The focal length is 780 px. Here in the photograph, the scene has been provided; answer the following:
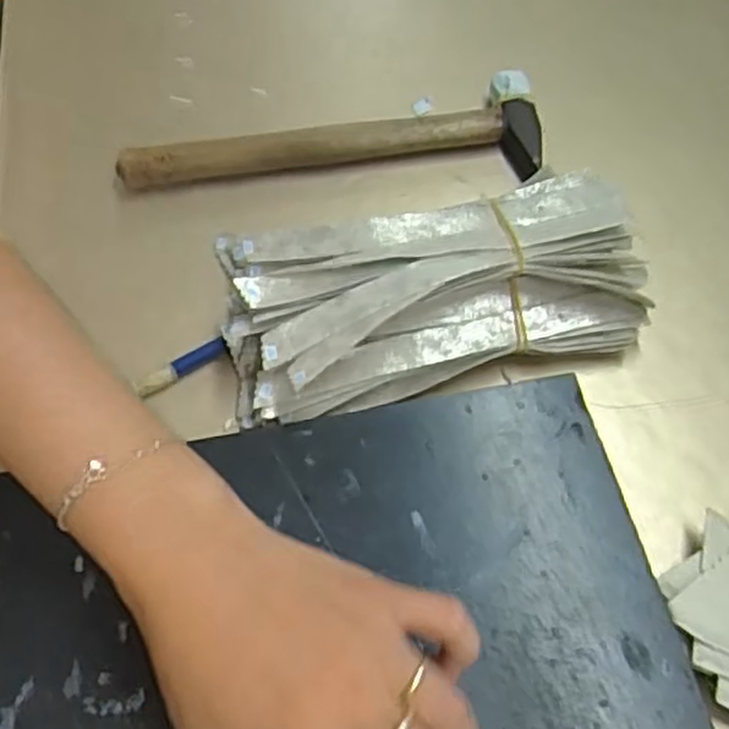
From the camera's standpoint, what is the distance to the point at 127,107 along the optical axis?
0.50m

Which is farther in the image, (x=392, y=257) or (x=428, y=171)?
(x=428, y=171)

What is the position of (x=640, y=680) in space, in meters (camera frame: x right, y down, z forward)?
(0.110, 0.126, 0.311)

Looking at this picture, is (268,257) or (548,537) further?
(268,257)

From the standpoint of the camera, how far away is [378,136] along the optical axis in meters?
0.47

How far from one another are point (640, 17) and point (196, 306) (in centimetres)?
39.3

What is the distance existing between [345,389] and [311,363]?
29 mm

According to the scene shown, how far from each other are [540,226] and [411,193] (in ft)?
0.32

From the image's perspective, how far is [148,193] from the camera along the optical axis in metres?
0.46

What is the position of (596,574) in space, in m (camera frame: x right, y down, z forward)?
(0.098, 0.089, 0.331)

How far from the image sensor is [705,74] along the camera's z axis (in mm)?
543

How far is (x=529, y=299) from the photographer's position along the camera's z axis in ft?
1.31

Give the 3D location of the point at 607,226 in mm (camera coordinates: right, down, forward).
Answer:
(121, -69, 388)

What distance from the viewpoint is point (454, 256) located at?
1.247 feet

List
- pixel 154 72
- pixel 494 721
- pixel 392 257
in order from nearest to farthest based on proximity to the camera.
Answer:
pixel 494 721 → pixel 392 257 → pixel 154 72

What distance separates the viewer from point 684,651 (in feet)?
1.04

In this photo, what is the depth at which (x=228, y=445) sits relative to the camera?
36.0 cm

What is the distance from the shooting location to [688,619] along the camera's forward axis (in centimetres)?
32.4

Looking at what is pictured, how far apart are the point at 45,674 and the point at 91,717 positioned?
0.084ft

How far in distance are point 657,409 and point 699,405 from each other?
0.02 meters

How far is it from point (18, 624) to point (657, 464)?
298 millimetres

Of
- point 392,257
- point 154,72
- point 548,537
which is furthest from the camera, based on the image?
point 154,72

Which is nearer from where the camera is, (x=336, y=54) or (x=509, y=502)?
(x=509, y=502)
